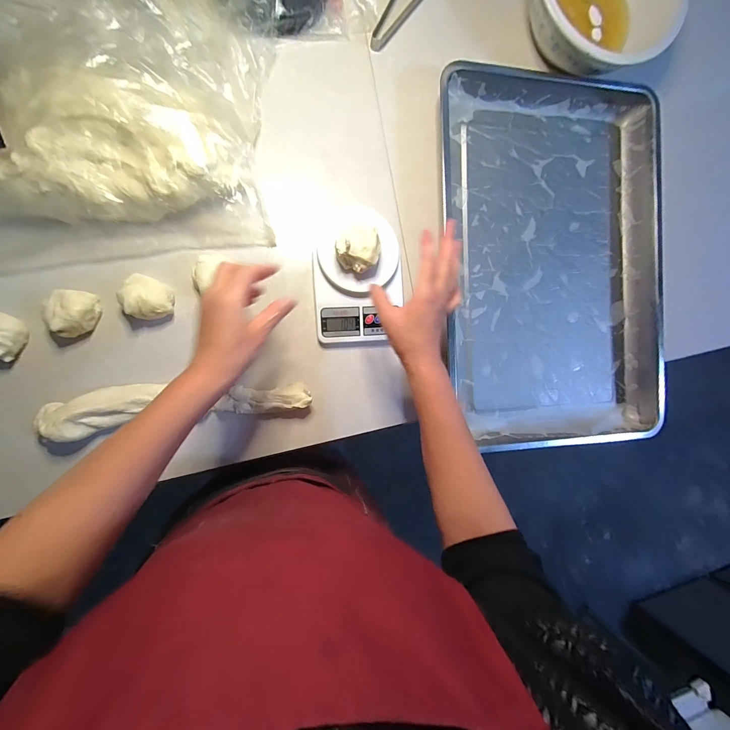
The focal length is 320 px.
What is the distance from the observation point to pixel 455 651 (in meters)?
0.19

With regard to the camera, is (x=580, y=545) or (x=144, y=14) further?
(x=580, y=545)

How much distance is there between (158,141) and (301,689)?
22.00 inches

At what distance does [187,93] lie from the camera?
1.414ft

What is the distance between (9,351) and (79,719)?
475mm

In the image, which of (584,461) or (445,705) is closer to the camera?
(445,705)

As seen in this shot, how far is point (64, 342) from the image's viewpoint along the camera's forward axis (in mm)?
444

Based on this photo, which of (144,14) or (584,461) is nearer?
(144,14)

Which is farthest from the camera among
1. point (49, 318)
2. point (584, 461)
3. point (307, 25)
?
point (584, 461)

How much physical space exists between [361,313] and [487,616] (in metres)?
0.38

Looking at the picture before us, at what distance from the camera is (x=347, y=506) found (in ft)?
1.26

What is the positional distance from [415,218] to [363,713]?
55.2 centimetres

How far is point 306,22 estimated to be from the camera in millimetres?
481

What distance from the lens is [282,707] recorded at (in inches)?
5.44

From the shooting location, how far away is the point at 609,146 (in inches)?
23.23

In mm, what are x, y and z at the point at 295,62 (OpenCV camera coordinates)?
(-106, -464, 498)

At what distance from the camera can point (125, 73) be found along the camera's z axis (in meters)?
0.39

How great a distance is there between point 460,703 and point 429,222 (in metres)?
0.54

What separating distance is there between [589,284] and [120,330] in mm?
780

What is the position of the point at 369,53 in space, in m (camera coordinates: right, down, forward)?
(0.008, -0.494, 0.514)

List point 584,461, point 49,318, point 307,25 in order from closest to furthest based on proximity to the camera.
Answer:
point 49,318, point 307,25, point 584,461

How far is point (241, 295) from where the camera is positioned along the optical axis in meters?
0.34

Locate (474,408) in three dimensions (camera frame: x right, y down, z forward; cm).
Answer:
(18.7, 7.4, 55.2)
